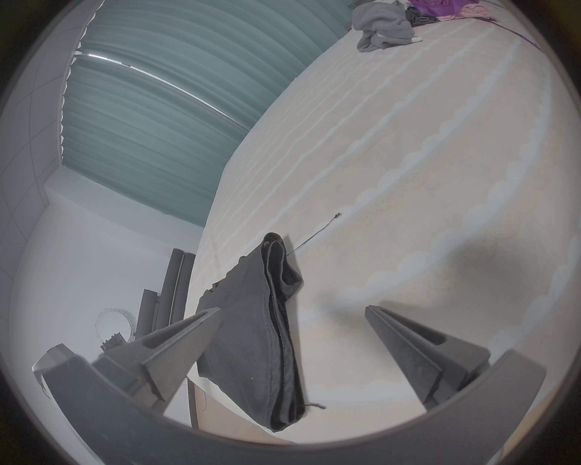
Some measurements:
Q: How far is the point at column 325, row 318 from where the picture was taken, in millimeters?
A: ~127 millimeters.
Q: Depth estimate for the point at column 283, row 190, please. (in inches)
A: ~10.7 inches.
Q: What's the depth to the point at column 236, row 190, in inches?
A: ~21.1 inches.
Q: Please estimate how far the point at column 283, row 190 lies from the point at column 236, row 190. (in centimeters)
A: ~32.9 centimeters.
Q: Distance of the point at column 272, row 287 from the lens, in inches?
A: ~6.5 inches.
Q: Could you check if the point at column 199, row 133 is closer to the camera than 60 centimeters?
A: No.
